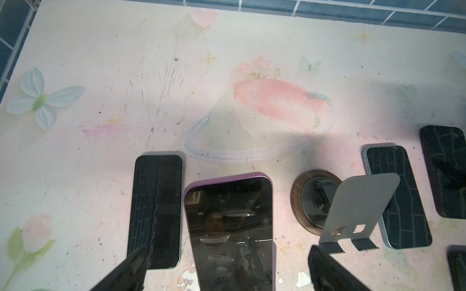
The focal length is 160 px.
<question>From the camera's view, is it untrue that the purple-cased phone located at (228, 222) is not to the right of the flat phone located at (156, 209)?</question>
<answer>yes</answer>
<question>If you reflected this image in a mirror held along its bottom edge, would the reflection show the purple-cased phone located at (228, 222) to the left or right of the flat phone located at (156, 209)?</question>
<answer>right</answer>
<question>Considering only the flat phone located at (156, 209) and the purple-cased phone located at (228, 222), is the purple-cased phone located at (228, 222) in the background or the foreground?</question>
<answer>the foreground</answer>
